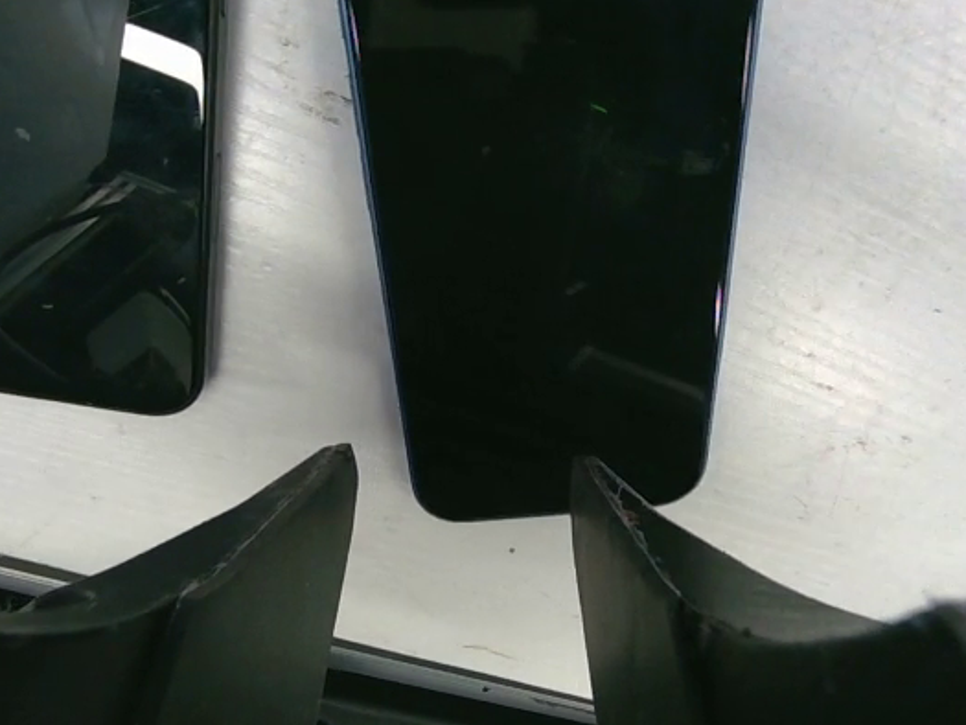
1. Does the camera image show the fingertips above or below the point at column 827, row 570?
above
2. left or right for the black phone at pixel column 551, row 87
right
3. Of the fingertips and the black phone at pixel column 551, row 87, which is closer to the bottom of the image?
the fingertips
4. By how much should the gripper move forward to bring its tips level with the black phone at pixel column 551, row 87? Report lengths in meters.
0.045 m
